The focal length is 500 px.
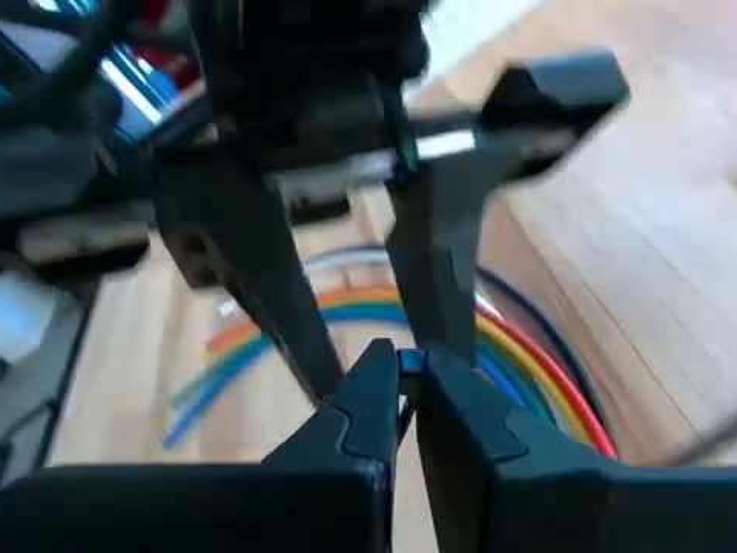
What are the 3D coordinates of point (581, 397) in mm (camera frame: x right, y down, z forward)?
(78, 44, 182)

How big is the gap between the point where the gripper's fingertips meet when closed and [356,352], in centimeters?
15.3

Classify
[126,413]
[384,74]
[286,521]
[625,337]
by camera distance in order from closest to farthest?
[286,521] → [384,74] → [625,337] → [126,413]

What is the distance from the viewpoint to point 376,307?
27.0cm

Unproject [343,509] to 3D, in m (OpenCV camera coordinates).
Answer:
(-0.002, 0.016, 0.034)

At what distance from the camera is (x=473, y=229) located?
14.0 cm

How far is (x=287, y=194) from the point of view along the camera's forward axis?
0.471ft

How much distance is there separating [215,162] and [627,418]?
0.161 metres

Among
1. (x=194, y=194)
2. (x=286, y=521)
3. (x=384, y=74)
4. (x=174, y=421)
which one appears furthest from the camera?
(x=174, y=421)

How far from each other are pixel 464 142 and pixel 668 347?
0.111m

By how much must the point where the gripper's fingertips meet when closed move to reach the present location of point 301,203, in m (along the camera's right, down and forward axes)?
(-0.029, -0.041, 0.041)

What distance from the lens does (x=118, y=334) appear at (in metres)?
0.405

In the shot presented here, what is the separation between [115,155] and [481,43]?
33.3 cm

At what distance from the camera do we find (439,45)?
0.391 meters

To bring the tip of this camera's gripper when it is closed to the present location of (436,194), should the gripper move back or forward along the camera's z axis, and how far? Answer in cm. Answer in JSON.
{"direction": "forward", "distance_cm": 2.5}

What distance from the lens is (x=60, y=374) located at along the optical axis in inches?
15.96

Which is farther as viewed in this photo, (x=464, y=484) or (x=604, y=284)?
(x=604, y=284)

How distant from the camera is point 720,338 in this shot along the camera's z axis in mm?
176

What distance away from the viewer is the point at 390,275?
281 millimetres

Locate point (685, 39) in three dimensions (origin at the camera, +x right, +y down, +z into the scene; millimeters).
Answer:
(174, -130, 274)

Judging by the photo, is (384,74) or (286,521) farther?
(384,74)

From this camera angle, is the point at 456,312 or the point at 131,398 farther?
the point at 131,398

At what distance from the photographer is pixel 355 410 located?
71mm

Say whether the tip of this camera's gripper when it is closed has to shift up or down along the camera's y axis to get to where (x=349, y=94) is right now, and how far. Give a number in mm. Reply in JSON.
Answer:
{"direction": "up", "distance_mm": 69}

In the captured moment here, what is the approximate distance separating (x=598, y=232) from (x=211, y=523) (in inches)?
9.00

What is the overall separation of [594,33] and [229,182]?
29.7 centimetres

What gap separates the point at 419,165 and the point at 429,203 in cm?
1.5
